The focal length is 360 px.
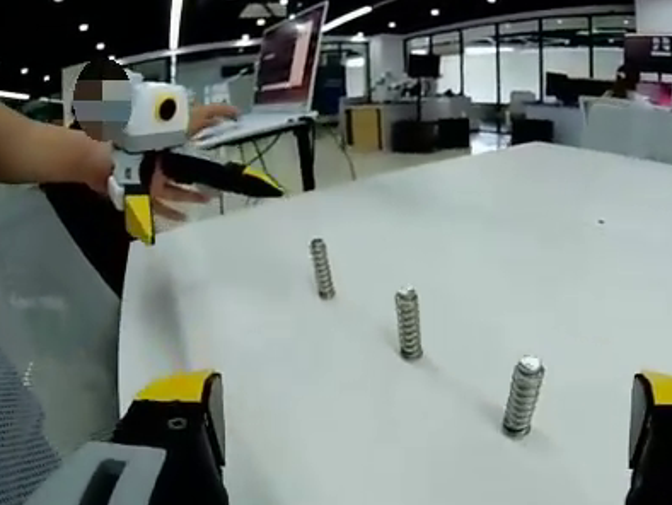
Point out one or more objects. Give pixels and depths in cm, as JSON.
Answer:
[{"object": "spring", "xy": [405, 321], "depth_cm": 24.7}]

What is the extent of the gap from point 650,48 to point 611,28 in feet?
7.343

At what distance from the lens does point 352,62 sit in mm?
5301

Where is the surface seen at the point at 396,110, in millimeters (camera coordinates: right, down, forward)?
(843, -2106, 5006)

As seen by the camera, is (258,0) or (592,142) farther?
(258,0)

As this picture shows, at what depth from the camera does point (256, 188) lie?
1.155 feet

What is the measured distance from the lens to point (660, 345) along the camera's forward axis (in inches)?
7.40

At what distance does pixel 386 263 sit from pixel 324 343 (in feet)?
0.483

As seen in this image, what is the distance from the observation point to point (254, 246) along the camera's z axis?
0.504 m

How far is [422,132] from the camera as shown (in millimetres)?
4941

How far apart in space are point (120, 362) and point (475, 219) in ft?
1.578

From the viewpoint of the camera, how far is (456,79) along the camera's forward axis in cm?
503.7

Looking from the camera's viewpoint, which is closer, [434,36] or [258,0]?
[258,0]

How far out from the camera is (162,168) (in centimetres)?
33.6

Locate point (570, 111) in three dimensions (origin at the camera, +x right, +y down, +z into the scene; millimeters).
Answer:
(2735, -1683, 3405)

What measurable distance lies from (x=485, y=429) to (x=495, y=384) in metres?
0.040

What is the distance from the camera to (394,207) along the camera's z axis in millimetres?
588

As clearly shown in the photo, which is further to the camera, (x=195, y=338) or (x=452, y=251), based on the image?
(x=452, y=251)
